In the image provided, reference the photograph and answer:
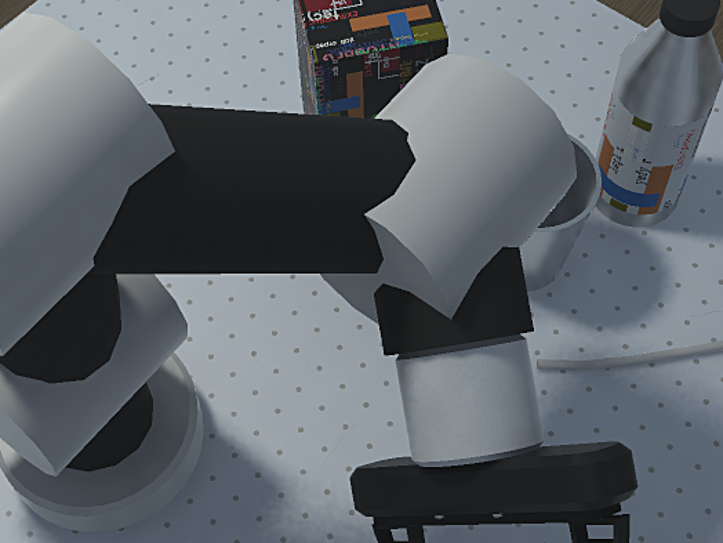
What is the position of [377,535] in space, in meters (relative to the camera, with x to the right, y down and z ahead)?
(0.008, 0.134, 0.619)

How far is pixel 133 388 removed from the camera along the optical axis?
634 mm

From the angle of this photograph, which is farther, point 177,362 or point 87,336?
point 177,362

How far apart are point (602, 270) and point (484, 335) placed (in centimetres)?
27.3

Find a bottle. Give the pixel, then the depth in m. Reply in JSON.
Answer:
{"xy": [660, 108], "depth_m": 0.711}

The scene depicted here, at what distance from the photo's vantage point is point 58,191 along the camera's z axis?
44.7 cm

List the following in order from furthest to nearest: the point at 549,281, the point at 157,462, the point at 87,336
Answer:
the point at 549,281 > the point at 157,462 > the point at 87,336

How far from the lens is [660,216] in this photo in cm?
80.9

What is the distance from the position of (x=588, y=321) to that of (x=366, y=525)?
195 millimetres

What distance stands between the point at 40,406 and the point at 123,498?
0.399ft

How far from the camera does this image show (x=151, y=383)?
723 mm

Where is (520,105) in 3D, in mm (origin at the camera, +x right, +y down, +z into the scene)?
(72, -75, 559)

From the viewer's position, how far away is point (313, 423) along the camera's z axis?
0.746 meters

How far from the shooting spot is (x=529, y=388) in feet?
1.849

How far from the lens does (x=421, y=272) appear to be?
532 millimetres

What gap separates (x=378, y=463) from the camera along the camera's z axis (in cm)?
61.8

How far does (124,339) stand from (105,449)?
0.317ft
